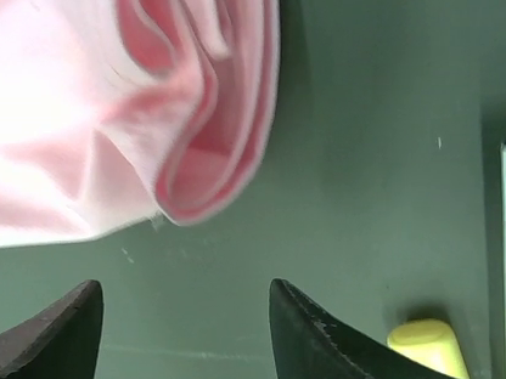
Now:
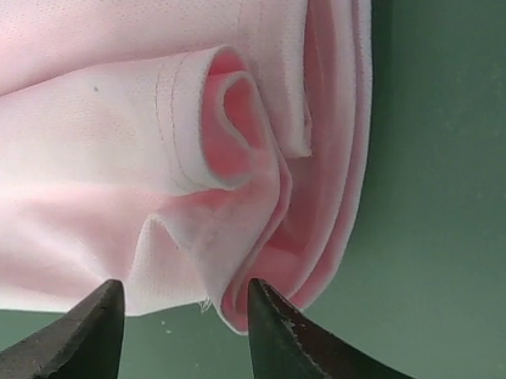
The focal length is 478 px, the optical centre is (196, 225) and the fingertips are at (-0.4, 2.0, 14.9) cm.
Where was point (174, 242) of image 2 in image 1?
[120, 153]
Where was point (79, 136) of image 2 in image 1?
[27, 57]
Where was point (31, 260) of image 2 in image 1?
out of view
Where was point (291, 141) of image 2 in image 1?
[208, 36]
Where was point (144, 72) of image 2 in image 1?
out of view
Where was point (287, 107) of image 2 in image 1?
[200, 2]
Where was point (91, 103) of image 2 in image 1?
[33, 21]
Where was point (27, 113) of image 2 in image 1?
out of view
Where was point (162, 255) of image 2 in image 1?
[110, 168]
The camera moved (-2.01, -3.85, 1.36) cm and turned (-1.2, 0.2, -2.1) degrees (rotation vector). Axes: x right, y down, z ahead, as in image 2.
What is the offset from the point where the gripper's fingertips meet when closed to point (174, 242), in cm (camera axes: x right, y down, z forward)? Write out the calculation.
In image 1: (120, 153)
Lens distortion: small
Corrected for the turn = (120, 153) rotated by (1.2, -0.2, 2.1) degrees = (121, 140)
Shift in y = 140 - 242 = -102 px
Pixels from centre = 140 - 225 = -85 px
Depth = (focal length * move down - pixels from centre * move ahead) / shift = (478 * (-3.85) - (-85) * 1.36) / (-102) = (-1840.3 - (-115.6)) / (-102) = -1724.7 / (-102) = 16.9 cm
Right of the camera = (x - centre x) * depth / focal length = (174 - 196) * 16.9 / 478 = -0.8 cm
Down from the camera = (y - centre y) * depth / focal length = (242 - 225) * 16.9 / 478 = 0.6 cm
Offset = (right, down, depth) - fingertips = (-0.8, 0.6, 16.9) - (-0.4, 2.0, 14.9) = (-0.4, -1.4, 2.0) cm
Would the fingertips close on that exact spot? no
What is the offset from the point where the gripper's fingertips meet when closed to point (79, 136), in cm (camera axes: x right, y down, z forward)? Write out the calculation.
In image 1: (27, 57)
Lens distortion: small
Corrected for the turn = (27, 57) rotated by (1.2, -0.2, 2.1) degrees = (30, 39)
Shift in y = 39 - 136 = -97 px
Pixels from centre = 39 - 225 = -186 px
Depth = (focal length * move down - pixels from centre * move ahead) / shift = (478 * (-3.85) - (-186) * 1.36) / (-97) = (-1840.3 - (-252.96)) / (-97) = -1587.34 / (-97) = 16.4 cm
Right of the camera = (x - centre x) * depth / focal length = (79 - 196) * 16.4 / 478 = -4.0 cm
Down from the camera = (y - centre y) * depth / focal length = (136 - 225) * 16.4 / 478 = -3.1 cm
Offset = (right, down, depth) - fingertips = (-4.0, -3.1, 16.4) - (-0.4, 2.0, 14.9) = (-3.6, -5.1, 1.5) cm
Would the fingertips close on that exact spot? no
